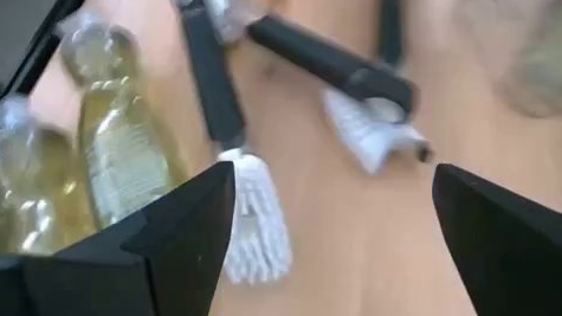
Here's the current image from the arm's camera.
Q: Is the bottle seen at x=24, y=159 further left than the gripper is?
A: yes
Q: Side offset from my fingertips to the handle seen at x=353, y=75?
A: 2.8 centimetres right
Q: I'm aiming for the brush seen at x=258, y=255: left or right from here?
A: left
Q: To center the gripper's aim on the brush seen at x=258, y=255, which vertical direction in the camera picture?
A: down
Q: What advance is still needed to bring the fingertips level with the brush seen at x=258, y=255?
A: about 11.4 centimetres
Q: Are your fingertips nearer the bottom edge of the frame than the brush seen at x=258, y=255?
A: no
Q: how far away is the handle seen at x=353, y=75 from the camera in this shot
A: about 28.1 centimetres
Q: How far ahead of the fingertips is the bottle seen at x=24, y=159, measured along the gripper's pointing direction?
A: about 16.0 centimetres
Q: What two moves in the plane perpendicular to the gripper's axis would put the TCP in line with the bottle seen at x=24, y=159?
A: 21.7 centimetres left / 6.8 centimetres down
